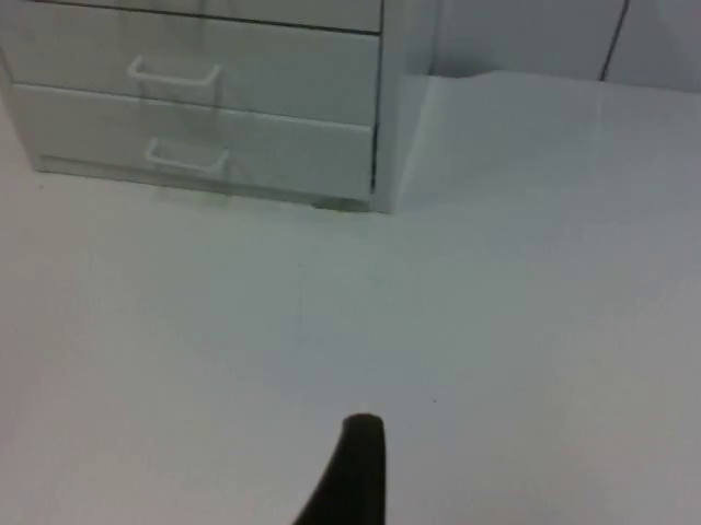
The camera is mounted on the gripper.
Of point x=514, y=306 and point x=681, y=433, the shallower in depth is point x=681, y=433.
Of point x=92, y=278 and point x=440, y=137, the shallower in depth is point x=92, y=278.
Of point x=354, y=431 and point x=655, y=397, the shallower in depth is point x=354, y=431.
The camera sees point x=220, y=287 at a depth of 549 mm.
